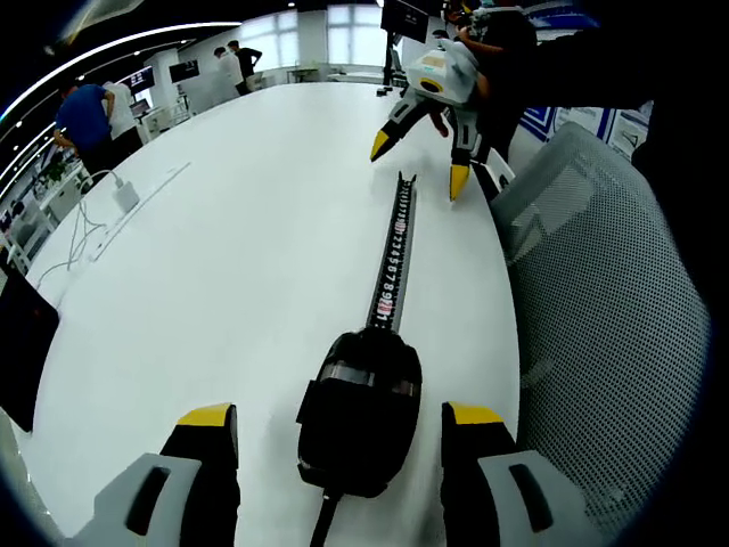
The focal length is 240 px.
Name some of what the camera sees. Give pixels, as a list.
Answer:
- mesh chair [604, 319]

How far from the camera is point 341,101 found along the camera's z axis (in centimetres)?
69.8

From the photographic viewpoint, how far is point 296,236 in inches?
9.68

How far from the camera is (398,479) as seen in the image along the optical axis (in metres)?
0.121

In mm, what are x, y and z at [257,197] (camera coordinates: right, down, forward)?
(-124, -118, 290)

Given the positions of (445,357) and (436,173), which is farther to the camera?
(436,173)

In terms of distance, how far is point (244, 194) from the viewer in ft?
0.974

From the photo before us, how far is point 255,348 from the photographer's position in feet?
0.570

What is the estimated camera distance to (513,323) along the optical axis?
0.192 meters

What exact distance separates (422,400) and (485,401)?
5.4 cm

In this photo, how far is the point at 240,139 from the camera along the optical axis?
0.450 m

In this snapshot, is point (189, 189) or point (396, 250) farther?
point (189, 189)

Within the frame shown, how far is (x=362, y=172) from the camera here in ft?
1.093

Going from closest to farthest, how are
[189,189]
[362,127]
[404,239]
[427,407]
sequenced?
[427,407] → [404,239] → [189,189] → [362,127]

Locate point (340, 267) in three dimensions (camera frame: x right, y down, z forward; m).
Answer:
(-0.010, -0.018, 0.223)

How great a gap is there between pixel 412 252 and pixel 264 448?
21.6 centimetres

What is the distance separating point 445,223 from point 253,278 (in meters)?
0.223

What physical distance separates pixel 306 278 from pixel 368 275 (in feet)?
0.181
